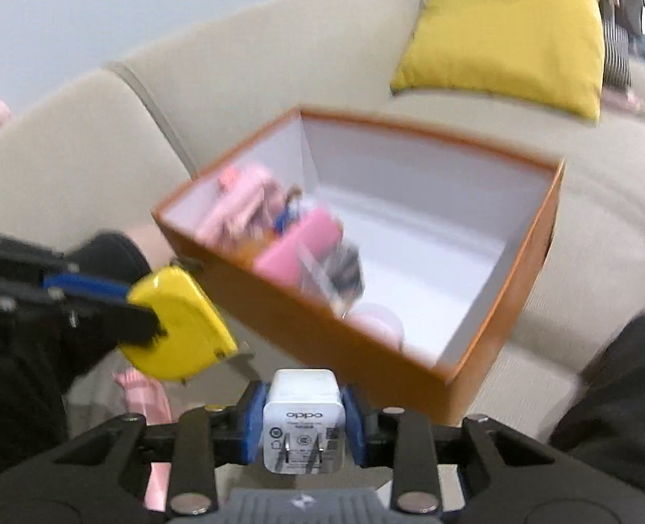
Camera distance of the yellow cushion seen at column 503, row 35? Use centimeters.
57.2 cm

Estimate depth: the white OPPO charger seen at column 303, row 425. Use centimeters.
9.8 cm

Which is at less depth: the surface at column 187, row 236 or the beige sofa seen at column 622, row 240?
The surface at column 187, row 236

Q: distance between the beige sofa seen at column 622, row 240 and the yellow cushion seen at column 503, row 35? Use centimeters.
49.6 cm

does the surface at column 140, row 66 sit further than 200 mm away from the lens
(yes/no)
Yes

